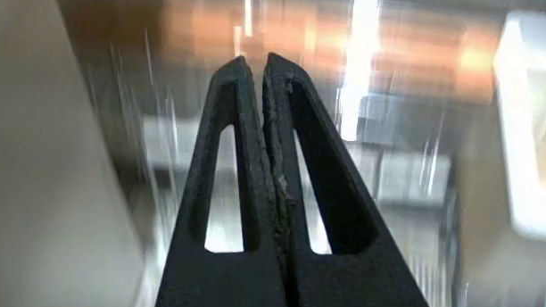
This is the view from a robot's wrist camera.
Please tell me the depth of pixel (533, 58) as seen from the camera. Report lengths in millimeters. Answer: 490 mm
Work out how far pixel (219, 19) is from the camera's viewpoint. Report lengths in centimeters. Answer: 49.7 cm
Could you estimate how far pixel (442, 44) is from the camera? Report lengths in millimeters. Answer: 487 mm
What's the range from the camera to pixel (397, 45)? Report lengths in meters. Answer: 0.487 m
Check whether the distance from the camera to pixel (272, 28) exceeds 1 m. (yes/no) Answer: no
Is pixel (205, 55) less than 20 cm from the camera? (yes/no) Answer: no
